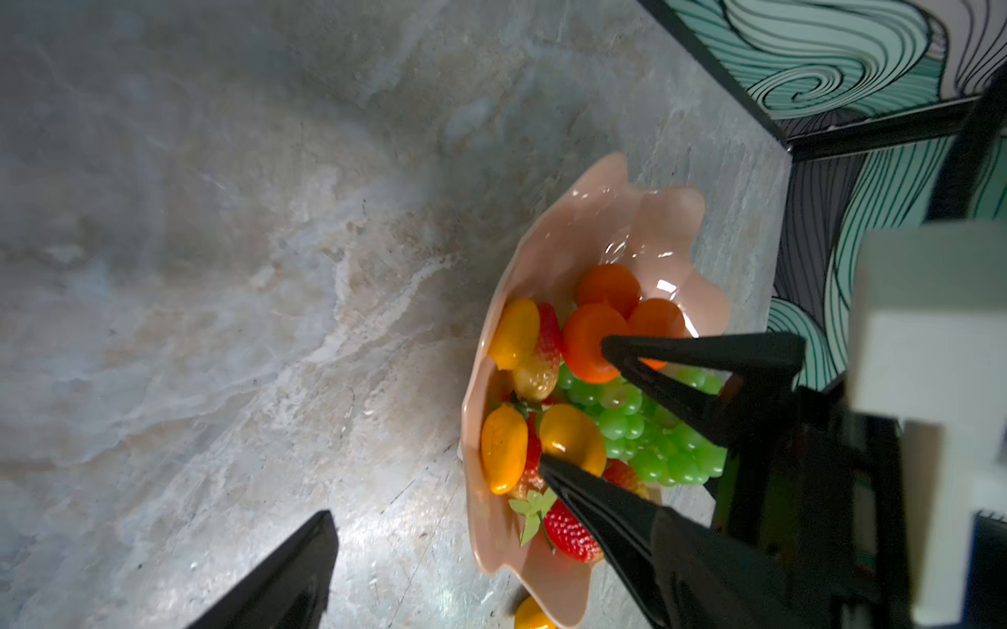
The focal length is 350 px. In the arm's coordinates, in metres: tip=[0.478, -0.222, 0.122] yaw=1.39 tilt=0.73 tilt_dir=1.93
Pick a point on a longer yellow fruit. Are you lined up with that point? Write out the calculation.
Longer yellow fruit: at (505, 429)
Spot straight below the gripper: (366, 405)
Error right in the picture ≈ 0.052 m
Error up in the picture ≈ -0.009 m
Picture right, in the arm's axes = (cos(yaw), sin(yaw)) = (cos(1.39), sin(1.39)) = (0.180, 0.984)
Picture up, in the arm's axes = (-sin(yaw), cos(yaw)) = (-0.984, 0.180)
Move = error right × picture right + error up × picture up = 0.052 × (0.180, 0.984) + (-0.009) × (-0.984, 0.180) = (0.018, 0.050) m
Target = tip + move = (0.478, -0.222) + (0.018, 0.050) = (0.496, -0.172) m
Length of the move = √(0.018² + 0.050²) = 0.053 m
Lined up (within 0.02 m)? 0.053 ≥ 0.02, so no
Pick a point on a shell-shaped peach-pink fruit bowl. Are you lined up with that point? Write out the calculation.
Shell-shaped peach-pink fruit bowl: at (610, 221)
Spot straight below the gripper: (366, 405)
Error right in the picture ≈ 0.141 m
Error up in the picture ≈ 0.094 m
Picture right, in the arm's axes = (cos(yaw), sin(yaw)) = (cos(1.39), sin(1.39)) = (0.180, 0.984)
Picture up, in the arm's axes = (-sin(yaw), cos(yaw)) = (-0.984, 0.180)
Move = error right × picture right + error up × picture up = 0.141 × (0.180, 0.984) + 0.094 × (-0.984, 0.180) = (-0.067, 0.156) m
Target = tip + move = (0.478, -0.222) + (-0.067, 0.156) = (0.411, -0.066) m
Length of the move = √((-0.067)² + 0.156²) = 0.170 m
Lined up (within 0.02 m)? 0.170 ≥ 0.02, so no
